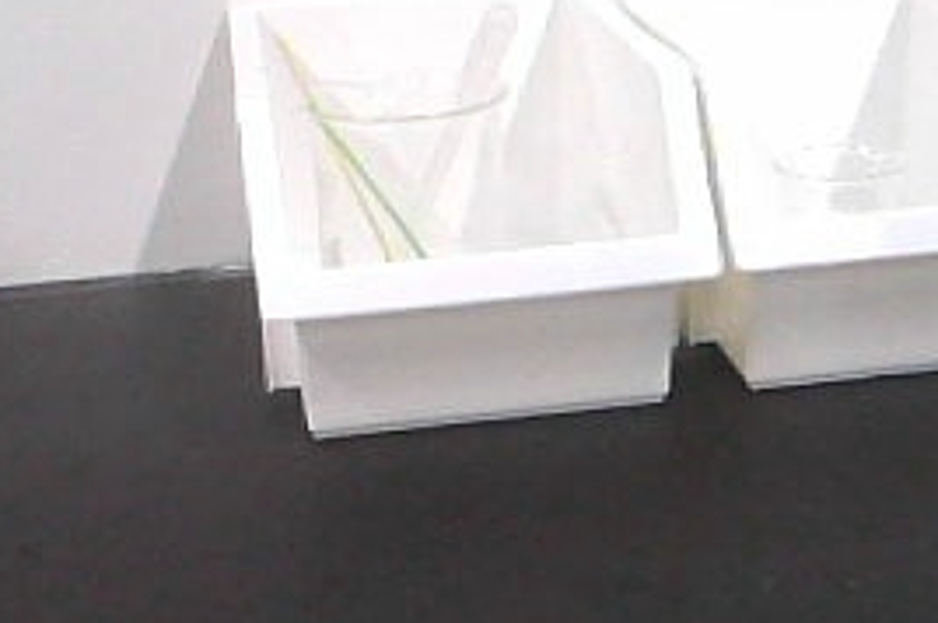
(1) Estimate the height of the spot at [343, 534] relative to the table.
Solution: 0 mm
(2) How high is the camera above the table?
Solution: 254 mm
